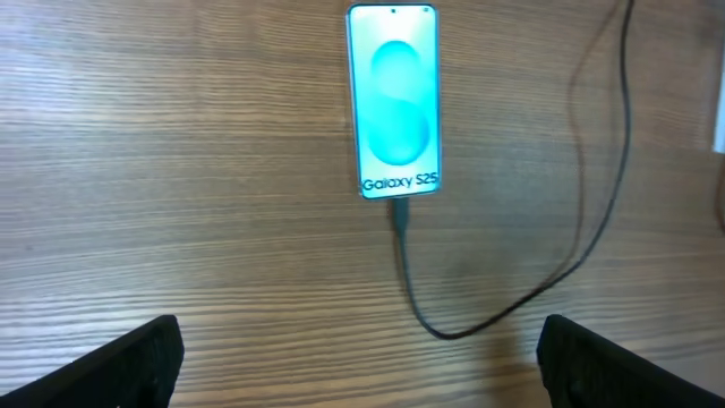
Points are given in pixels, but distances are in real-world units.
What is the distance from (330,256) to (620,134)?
1.007 feet

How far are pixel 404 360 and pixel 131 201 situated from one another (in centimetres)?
27.1

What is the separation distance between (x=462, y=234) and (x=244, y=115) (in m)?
0.212

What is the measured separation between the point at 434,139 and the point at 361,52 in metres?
0.089

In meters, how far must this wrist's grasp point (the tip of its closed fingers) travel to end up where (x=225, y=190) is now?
0.213

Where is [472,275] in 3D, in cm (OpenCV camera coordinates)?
(10.5, 6.7, 35.0)

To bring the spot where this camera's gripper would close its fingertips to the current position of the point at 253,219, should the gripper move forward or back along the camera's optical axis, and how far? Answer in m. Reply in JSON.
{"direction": "forward", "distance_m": 0.191}

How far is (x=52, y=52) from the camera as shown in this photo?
0.762ft

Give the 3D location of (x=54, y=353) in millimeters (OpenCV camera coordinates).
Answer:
(-229, 110, 270)

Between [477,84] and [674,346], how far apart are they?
0.423 metres

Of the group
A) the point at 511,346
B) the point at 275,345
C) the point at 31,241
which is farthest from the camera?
the point at 511,346

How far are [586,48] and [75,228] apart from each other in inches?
17.30

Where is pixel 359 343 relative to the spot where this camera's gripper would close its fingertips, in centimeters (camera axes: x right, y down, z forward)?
(-0.2, 9.3, 23.9)

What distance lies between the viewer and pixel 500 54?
309 millimetres

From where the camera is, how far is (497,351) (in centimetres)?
37.8

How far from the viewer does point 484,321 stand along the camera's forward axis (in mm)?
365

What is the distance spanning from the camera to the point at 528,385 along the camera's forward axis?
0.400 m

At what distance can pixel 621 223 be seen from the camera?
1.258 ft

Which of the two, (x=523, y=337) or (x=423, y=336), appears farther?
(x=523, y=337)

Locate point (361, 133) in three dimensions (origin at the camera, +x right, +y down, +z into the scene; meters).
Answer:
(-0.001, -0.056, 0.287)

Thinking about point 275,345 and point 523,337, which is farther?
point 523,337

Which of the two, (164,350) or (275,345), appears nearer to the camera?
(164,350)

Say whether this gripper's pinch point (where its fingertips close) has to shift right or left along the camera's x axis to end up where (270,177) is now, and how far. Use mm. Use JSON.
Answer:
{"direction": "left", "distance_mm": 70}

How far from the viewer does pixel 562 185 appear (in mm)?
353

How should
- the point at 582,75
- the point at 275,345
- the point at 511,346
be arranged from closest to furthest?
the point at 275,345 < the point at 582,75 < the point at 511,346

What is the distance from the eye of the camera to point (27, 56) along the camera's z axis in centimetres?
23.0

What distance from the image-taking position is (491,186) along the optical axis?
1.094 feet
